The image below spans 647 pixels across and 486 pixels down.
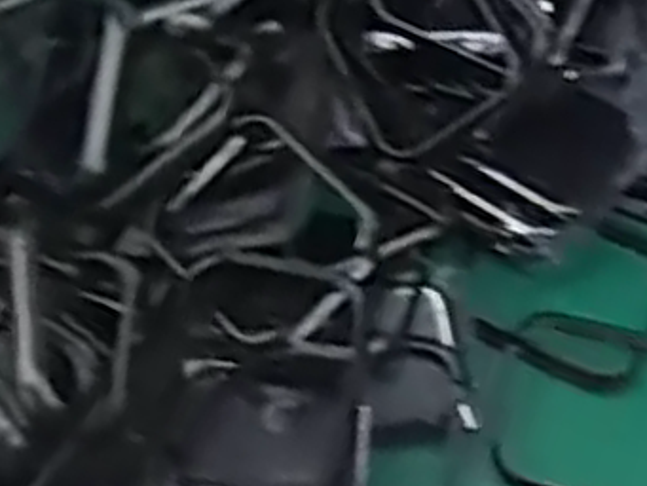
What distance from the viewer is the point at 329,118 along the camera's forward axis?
0.869 feet

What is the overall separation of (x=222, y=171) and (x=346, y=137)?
0.087ft

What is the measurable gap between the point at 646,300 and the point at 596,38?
5.6cm

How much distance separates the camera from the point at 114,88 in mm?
260

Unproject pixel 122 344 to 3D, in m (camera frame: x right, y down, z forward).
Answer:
(-0.038, 0.019, 0.244)

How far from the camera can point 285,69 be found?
0.281 meters

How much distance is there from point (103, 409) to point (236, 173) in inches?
2.15

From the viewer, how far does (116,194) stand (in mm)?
262

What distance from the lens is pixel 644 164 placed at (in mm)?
273

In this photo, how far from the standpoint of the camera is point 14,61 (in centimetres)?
28.6

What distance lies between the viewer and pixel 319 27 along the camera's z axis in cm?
27.2

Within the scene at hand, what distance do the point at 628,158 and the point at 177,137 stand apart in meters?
0.096

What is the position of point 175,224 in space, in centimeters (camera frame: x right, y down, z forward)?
(-3.0, -0.4, 26.2)

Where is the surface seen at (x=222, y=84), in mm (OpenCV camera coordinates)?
(-21, -33, 267)

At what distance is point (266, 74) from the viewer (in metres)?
0.283

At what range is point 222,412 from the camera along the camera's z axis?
269 millimetres
